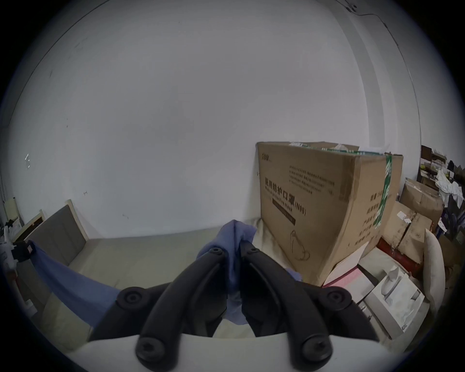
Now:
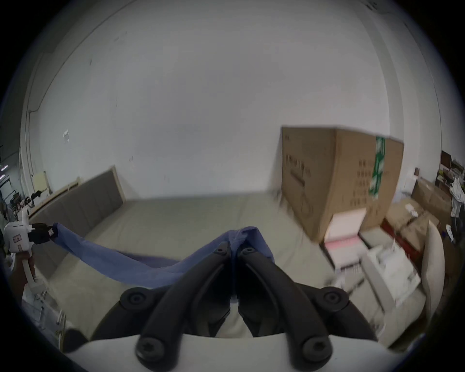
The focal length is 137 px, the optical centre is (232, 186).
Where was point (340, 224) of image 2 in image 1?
[341, 266]
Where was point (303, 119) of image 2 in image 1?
[283, 131]
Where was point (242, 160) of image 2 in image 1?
[211, 189]
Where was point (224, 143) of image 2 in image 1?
[186, 170]
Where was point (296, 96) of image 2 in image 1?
[274, 104]
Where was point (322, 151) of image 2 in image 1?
[326, 188]
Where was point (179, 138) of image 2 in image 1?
[132, 167]
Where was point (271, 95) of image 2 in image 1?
[243, 104]
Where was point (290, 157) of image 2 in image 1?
[271, 182]
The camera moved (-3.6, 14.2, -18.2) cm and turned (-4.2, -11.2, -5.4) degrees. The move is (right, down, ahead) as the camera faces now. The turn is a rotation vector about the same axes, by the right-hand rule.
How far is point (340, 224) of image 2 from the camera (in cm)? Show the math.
Match in image 1: (341, 266)
Lens distortion: too large to triangulate
Depth by eye ≈ 46.1 cm
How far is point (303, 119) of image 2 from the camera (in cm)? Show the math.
Match in image 1: (283, 131)
Lens distortion: too large to triangulate
Depth by eye ≈ 83.0 cm
